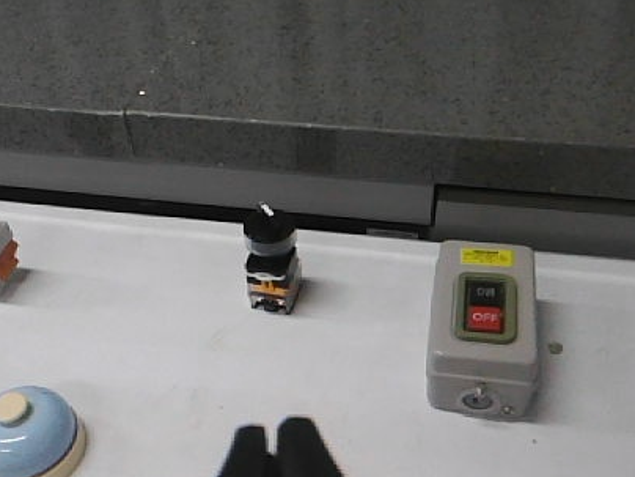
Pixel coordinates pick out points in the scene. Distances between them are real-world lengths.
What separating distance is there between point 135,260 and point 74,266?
0.149ft

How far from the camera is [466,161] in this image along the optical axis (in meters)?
0.518

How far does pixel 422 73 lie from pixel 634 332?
230mm

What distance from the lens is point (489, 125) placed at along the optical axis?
51.8 centimetres

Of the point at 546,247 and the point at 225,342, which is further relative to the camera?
the point at 546,247

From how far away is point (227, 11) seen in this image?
67.0cm

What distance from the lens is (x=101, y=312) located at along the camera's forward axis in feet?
1.737

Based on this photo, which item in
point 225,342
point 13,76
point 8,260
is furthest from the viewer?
point 13,76

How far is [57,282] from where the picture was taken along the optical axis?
1.815 ft

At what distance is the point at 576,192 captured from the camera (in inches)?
20.42

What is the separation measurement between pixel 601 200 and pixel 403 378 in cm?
18.3

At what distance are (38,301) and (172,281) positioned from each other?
0.095m

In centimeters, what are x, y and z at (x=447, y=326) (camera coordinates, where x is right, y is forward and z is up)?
(7.3, 44.3, -5.0)

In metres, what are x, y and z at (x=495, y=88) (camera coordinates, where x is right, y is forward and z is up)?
(0.123, 0.554, 0.103)

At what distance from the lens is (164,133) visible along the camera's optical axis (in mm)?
551

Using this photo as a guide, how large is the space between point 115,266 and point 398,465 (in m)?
0.259

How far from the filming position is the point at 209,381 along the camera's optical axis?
479 millimetres

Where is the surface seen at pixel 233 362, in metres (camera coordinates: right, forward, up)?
(-0.054, 0.491, -0.080)

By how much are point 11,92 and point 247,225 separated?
225 mm

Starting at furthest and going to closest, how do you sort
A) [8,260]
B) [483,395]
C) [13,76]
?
[13,76] → [8,260] → [483,395]

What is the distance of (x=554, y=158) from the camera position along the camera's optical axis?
50.5 centimetres

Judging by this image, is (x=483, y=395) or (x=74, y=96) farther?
(x=74, y=96)

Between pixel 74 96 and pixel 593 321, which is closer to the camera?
pixel 593 321
